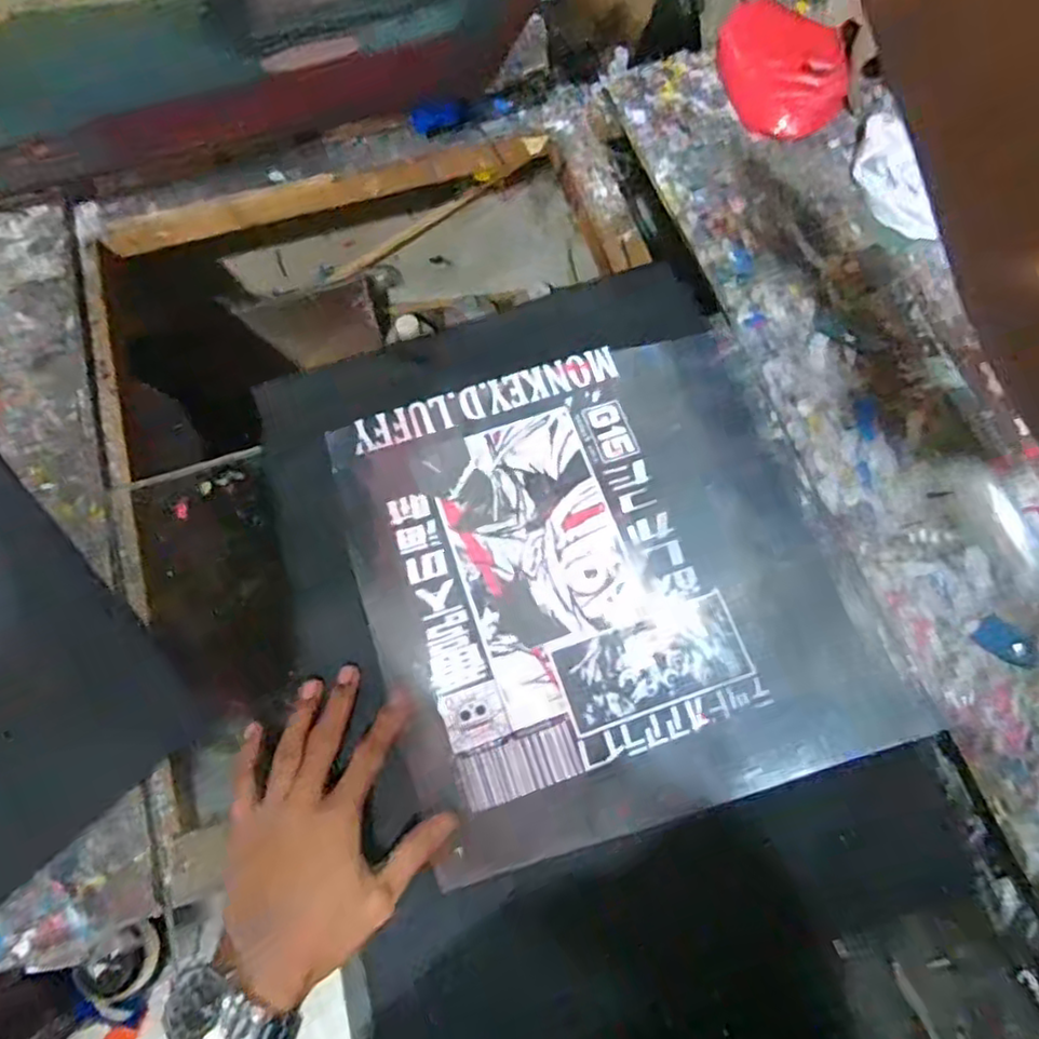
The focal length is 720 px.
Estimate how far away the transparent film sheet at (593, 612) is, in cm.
51.7
